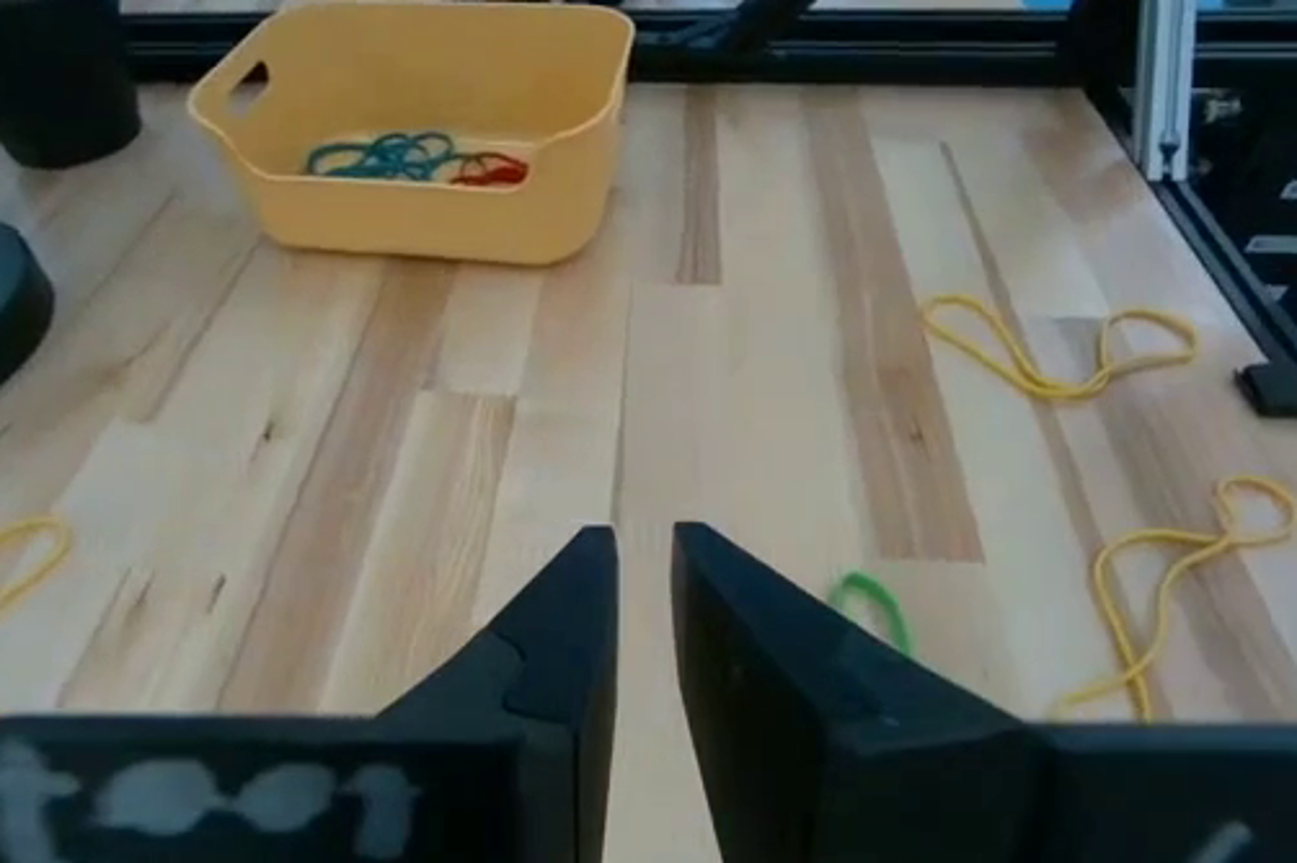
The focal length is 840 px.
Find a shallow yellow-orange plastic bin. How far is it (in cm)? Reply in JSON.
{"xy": [502, 73], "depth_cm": 47.7}
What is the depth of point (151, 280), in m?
0.43
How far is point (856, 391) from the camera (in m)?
0.36
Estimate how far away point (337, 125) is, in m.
0.50
